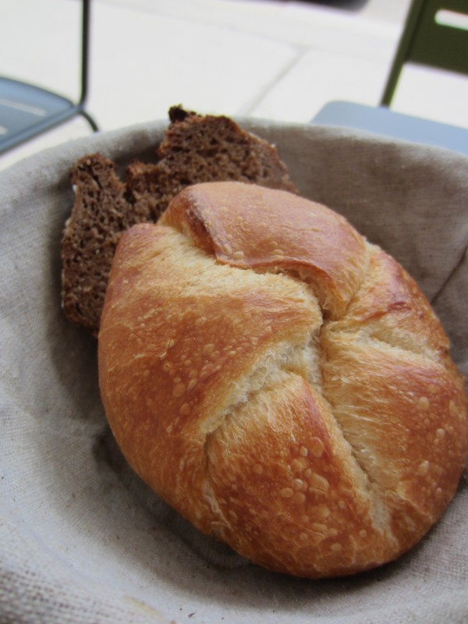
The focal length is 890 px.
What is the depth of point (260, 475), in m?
0.23
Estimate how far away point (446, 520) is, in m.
0.25
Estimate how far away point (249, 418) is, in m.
0.23
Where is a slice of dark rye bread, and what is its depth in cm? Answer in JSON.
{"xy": [150, 197], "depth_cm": 29.6}
